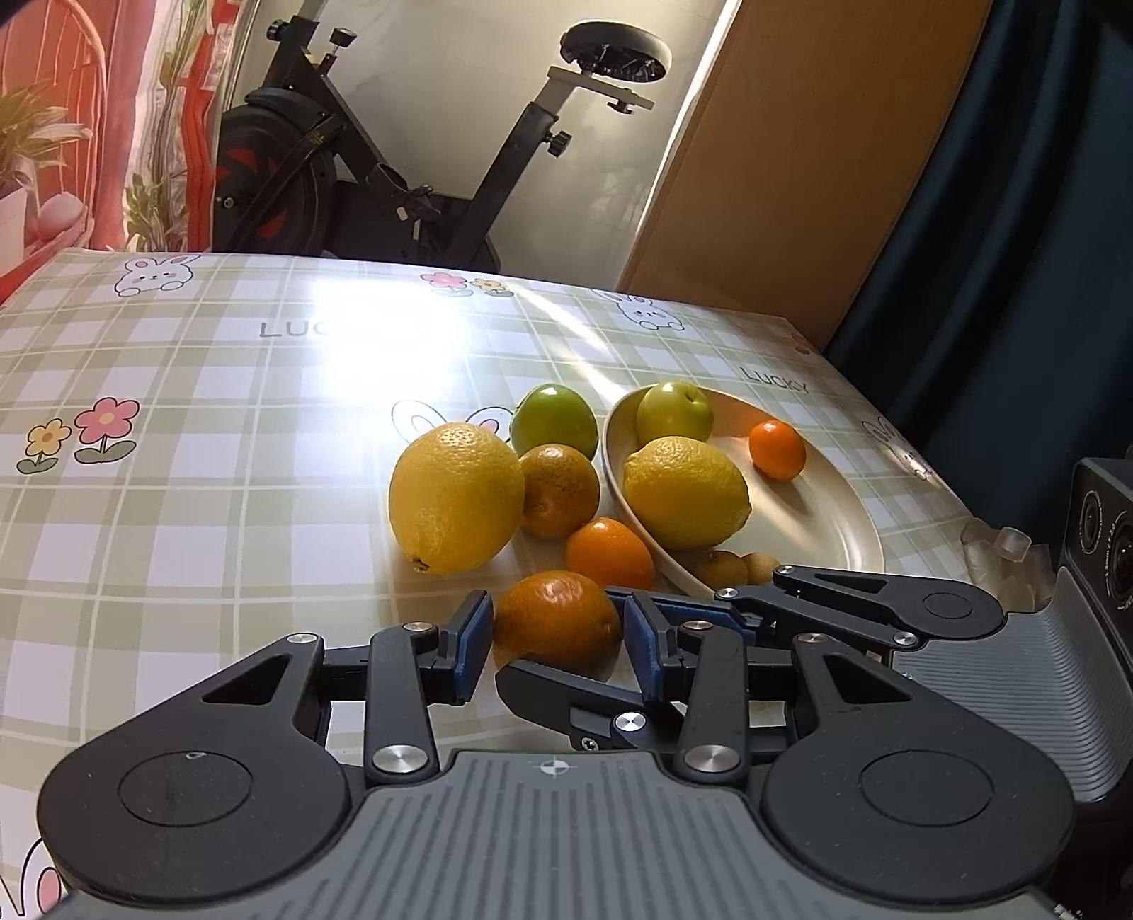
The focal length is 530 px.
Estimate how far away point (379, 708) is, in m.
0.07
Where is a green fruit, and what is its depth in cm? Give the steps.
Pixel: (552, 413)
Opposite edges: (512, 418), (595, 422)
Size in the image = √((595 − 512)² + (422 − 418)²) = 83 px
Physical size ≈ 4.2 cm
Depth = focal length × physical size ÷ size in the image = 530 × 4.2 ÷ 83 = 26.8 cm
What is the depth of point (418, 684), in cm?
8.0
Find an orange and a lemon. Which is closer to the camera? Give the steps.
Orange: pixel (603, 550), depth ≈ 21.5 cm
Lemon: pixel (458, 480), depth ≈ 18.9 cm
Comparison: 18.9 < 21.5
Answer: lemon
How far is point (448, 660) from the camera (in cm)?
10.1
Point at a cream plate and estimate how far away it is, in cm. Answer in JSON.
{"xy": [812, 519], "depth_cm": 32.0}
